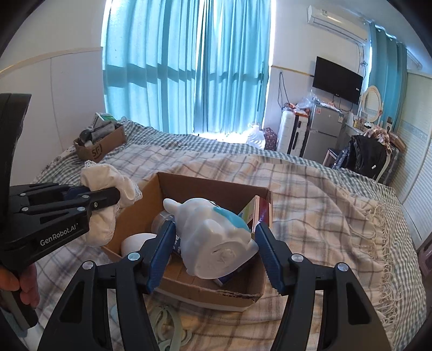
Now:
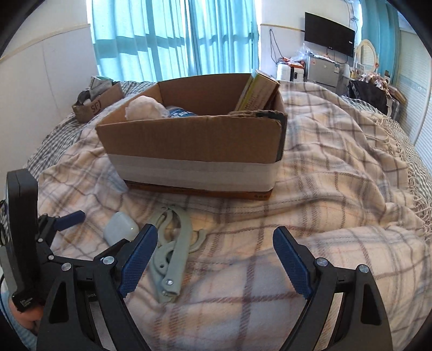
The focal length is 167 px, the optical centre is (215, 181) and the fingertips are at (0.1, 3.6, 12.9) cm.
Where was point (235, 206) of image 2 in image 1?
[215, 315]
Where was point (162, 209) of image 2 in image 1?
[159, 308]
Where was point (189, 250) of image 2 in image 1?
[181, 344]
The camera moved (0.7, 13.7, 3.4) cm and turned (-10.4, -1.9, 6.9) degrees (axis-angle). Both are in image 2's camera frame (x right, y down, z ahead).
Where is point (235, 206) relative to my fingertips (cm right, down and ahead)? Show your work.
Same point in image 1: (215, 315)
Lens distortion: too large to triangulate
Depth ≈ 19.6 cm
Right of the camera = (x - centre x) · depth / focal length = (235 - 215) · 19.6 / 167 = 2.3 cm
Down from the camera = (y - centre y) · depth / focal length = (206 - 181) · 19.6 / 167 = 2.9 cm
Offset = (right, down, depth) - fingertips = (2.3, 2.9, 19.6) - (0.1, 3.6, 12.9) = (2.2, -0.7, 6.7) cm
If I closed now, would that point be between the fingertips? no
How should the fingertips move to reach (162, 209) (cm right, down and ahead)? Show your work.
Same point in image 1: (159, 308)
Lens distortion: too large to triangulate
Depth ≈ 20.1 cm
Right of the camera ≈ -6.7 cm
Down from the camera ≈ 3.5 cm
Offset = (right, down, depth) - fingertips = (-6.7, 3.5, 20.1) - (0.1, 3.6, 12.9) = (-6.8, -0.1, 7.2) cm
If I closed now, would that point be between the fingertips? no
